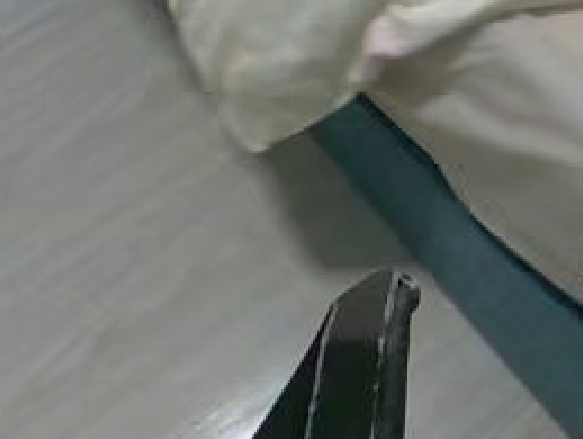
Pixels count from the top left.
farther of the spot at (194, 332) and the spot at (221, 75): The spot at (194, 332).
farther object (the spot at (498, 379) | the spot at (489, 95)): The spot at (498, 379).
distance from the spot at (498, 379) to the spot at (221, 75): 37.3 cm.
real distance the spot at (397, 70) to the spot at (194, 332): 37.4 cm.
